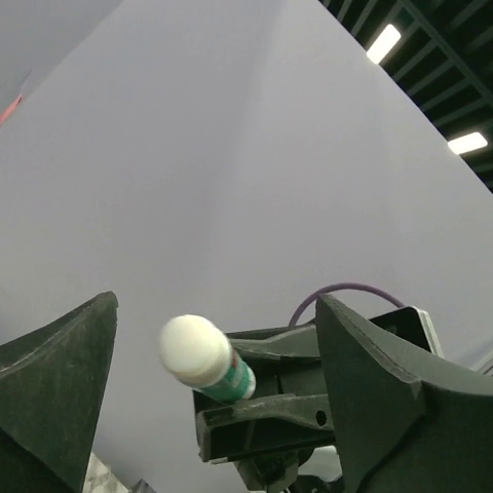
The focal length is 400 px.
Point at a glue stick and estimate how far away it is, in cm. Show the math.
Position in the image: (197, 353)
Opposite edges: (185, 383), (228, 340)
Apparent span = √((228 − 185)² + (383 − 340)²) = 61 px
Physical span ≈ 1.8 cm
Depth = focal length × physical span / apparent span = 400 × 1.8 / 61 = 11.8 cm
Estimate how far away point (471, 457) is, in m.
0.06
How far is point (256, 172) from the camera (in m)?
0.80
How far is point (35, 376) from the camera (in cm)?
8.5
